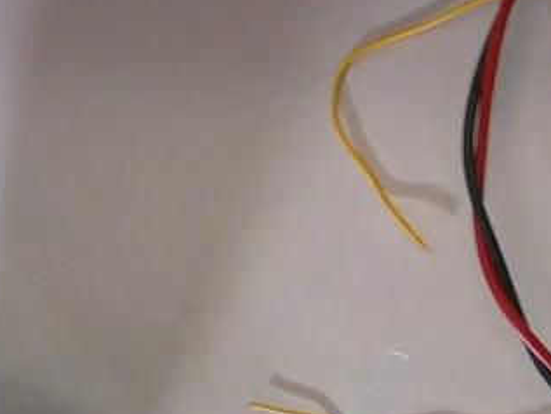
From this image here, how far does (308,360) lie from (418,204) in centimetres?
6.8

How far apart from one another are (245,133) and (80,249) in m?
0.100

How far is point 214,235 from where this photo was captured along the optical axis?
0.811 ft

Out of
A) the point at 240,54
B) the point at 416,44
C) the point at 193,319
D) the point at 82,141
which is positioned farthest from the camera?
the point at 82,141

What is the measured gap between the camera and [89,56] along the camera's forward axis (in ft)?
0.899

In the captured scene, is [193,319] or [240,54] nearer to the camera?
[240,54]

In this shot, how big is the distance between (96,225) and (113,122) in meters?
0.043

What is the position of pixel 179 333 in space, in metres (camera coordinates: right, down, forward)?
(-0.035, 0.048, 0.264)

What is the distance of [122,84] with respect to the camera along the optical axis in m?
0.265

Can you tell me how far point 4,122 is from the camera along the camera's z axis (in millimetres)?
311

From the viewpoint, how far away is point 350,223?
213 mm

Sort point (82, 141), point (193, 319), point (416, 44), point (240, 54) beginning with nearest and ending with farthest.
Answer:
point (416, 44) < point (240, 54) < point (193, 319) < point (82, 141)

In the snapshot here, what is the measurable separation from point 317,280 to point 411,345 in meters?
0.038

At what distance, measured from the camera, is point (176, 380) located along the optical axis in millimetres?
268

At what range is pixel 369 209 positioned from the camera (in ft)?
0.682

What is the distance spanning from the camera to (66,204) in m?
0.294

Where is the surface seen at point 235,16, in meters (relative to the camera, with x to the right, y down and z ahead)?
(-0.012, -0.062, 0.230)

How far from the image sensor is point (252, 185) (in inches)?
9.22

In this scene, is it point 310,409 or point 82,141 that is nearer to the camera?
point 310,409

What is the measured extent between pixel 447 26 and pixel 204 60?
8.9cm

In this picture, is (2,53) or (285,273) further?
(2,53)

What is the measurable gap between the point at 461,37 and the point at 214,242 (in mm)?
113

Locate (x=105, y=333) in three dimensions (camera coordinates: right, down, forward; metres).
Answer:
(-0.069, 0.052, 0.290)
